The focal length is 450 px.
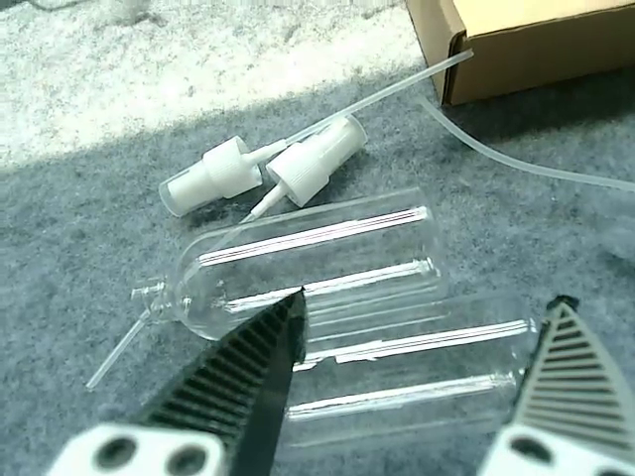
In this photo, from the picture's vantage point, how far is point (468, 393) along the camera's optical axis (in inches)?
6.27

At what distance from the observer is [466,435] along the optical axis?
0.155m

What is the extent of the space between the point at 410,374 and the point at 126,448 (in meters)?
0.113

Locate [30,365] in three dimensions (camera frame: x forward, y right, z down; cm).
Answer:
(19.0, -12.1, 5.5)

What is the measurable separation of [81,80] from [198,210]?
0.112 m

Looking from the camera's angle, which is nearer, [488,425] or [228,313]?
[488,425]

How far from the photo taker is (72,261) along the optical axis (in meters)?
0.205

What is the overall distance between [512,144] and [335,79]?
0.086m

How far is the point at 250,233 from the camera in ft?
0.637

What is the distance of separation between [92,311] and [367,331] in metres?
0.118

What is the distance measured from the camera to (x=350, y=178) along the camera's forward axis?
0.196m

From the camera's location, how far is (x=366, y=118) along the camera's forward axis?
20.5 centimetres

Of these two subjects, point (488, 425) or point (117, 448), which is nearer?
point (117, 448)

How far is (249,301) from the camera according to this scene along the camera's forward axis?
184 mm

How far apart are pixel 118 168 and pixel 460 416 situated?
18.6 cm

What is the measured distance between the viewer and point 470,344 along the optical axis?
0.540ft

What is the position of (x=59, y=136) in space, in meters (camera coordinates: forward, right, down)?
(0.232, -0.133, -0.052)

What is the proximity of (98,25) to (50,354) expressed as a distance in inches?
7.22

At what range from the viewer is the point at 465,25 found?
16.1cm

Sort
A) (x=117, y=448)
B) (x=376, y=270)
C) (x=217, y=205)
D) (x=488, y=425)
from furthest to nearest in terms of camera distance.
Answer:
1. (x=217, y=205)
2. (x=376, y=270)
3. (x=488, y=425)
4. (x=117, y=448)

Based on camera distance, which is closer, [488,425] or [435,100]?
[488,425]

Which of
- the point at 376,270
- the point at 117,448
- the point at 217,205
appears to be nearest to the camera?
the point at 117,448

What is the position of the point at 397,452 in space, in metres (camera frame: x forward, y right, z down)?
(0.157, 0.028, 0.075)
